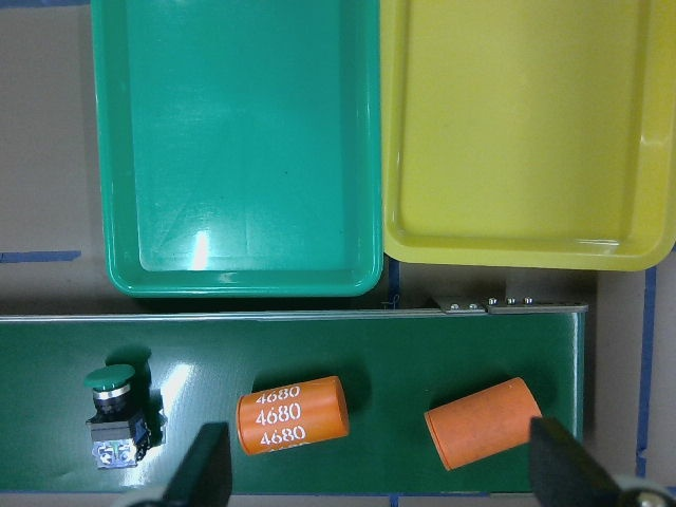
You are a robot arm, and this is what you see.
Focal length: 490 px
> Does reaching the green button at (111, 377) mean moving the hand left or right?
That's left.
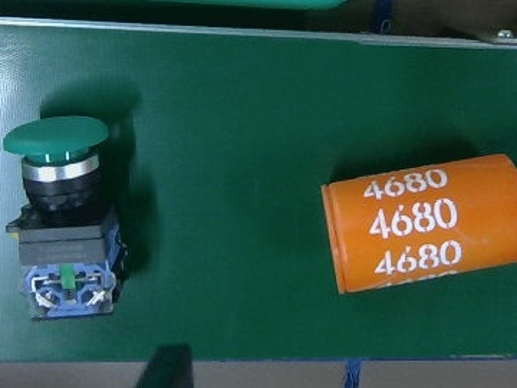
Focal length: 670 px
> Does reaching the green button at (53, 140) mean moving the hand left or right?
That's left.
